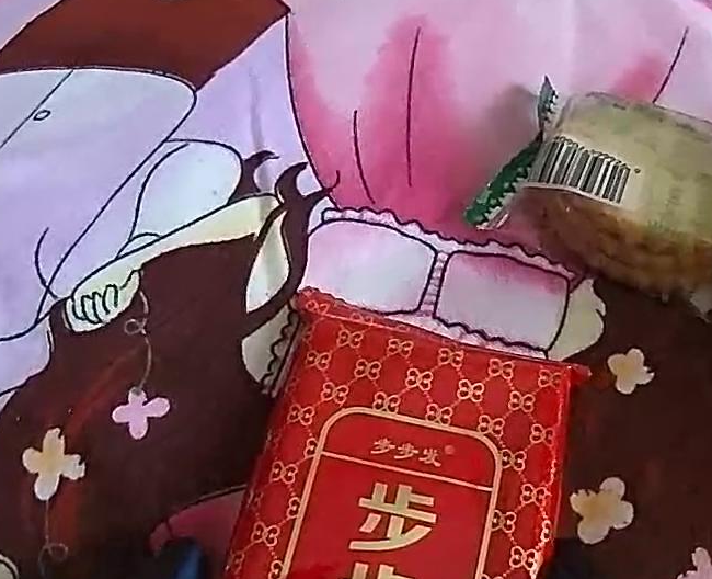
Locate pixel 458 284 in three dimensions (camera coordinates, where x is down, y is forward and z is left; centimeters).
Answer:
(-0.1, 14.6, -2.2)

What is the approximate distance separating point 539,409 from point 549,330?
0.089 feet

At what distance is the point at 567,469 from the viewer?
4.78 inches

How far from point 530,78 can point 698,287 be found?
83mm

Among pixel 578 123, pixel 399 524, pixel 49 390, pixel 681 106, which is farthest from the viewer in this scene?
pixel 681 106

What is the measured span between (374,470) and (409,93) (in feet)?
0.350

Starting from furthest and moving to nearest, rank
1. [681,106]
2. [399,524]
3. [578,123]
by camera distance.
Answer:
[681,106] → [578,123] → [399,524]

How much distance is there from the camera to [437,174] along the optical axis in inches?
6.34

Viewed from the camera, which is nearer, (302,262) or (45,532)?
(45,532)

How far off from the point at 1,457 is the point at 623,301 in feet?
0.453

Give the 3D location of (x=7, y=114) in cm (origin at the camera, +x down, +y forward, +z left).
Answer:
(-5.1, 16.5, 9.6)

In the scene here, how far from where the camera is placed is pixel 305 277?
14.4cm

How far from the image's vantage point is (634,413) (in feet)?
0.421

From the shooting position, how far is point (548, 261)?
0.151 m

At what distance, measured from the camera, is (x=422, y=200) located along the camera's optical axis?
157 mm

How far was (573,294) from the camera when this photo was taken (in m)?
0.146

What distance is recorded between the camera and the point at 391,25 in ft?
0.645

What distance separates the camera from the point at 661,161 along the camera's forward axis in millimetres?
145

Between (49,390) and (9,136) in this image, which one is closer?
(49,390)

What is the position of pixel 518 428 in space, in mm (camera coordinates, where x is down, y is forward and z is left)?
(24, 116, -29)

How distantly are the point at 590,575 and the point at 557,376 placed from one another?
0.038 m

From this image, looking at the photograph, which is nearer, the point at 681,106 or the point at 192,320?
the point at 192,320

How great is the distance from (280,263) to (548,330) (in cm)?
5.9
